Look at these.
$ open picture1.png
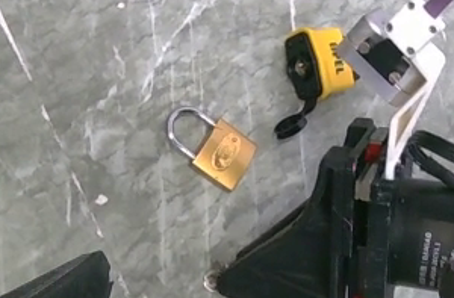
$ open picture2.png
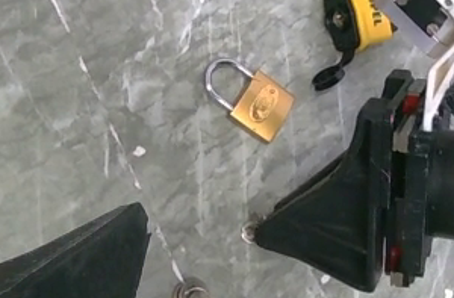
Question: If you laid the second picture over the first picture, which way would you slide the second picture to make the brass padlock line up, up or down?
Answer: down

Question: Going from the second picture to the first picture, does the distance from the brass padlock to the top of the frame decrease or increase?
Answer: increase

